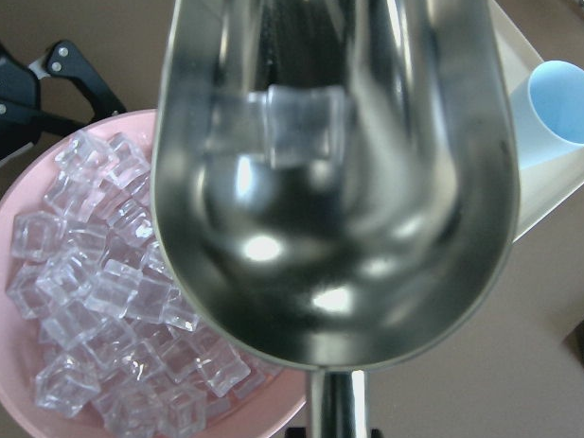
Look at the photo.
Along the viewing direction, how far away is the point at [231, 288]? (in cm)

13.2 centimetres

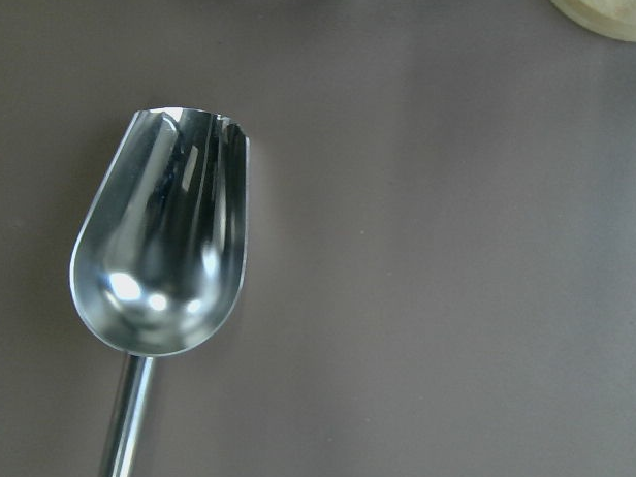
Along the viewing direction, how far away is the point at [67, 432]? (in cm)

31.6 centimetres

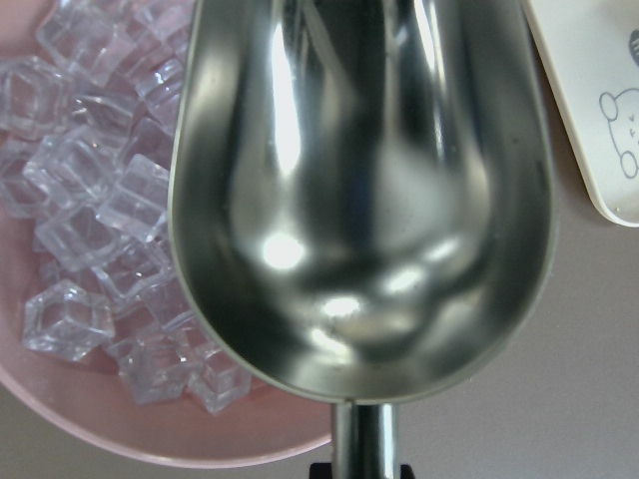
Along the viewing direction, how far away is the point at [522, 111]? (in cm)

13.9 centimetres

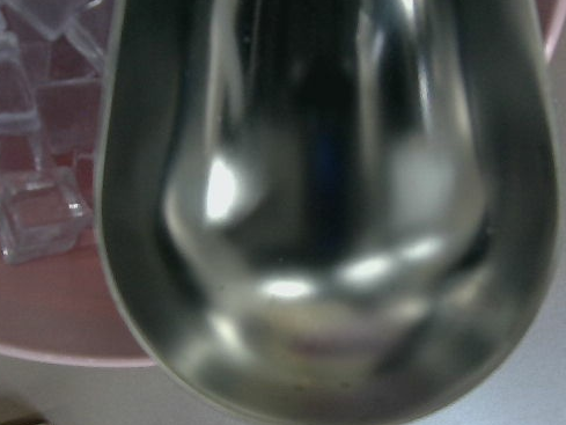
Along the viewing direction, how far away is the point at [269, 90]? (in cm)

13.9 centimetres

